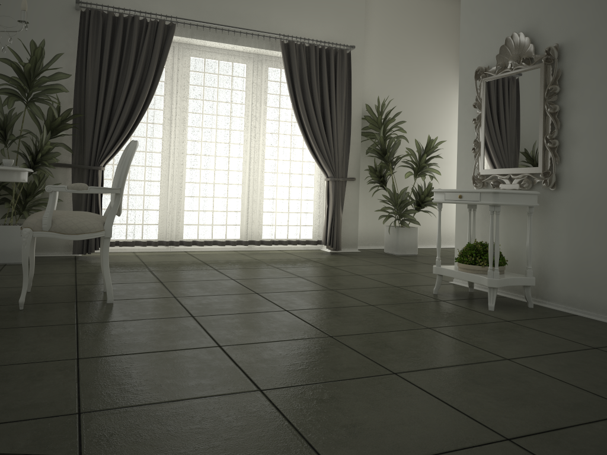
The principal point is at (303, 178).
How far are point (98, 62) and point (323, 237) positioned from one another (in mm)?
3241

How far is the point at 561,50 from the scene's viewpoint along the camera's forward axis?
12.0 feet

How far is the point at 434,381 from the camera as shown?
2.09m

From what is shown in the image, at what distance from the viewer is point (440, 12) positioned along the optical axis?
792cm

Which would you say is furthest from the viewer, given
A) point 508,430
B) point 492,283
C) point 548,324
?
point 492,283

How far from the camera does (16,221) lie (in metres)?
5.05

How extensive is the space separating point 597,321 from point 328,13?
4912 millimetres

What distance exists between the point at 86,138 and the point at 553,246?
4428mm

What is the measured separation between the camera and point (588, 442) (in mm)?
1597

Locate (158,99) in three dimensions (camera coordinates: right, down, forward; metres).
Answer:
(-1.63, -0.89, 5.89)

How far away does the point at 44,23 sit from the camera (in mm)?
5473

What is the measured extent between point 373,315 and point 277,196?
11.1ft

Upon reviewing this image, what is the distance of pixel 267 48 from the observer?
20.9ft

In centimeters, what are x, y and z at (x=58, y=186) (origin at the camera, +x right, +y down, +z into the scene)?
(-147, 5, 313)

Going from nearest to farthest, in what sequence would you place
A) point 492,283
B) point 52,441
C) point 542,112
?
point 52,441
point 492,283
point 542,112

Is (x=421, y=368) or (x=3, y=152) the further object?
(x=3, y=152)

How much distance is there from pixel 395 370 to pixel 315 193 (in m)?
4.46

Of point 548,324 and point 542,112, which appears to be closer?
point 548,324

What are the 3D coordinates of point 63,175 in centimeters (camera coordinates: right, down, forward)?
(-254, -3, 552)

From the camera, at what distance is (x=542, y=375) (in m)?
2.20

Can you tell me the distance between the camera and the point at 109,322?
9.29 ft

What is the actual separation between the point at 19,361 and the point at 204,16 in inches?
189

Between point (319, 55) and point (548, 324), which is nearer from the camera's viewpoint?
point (548, 324)
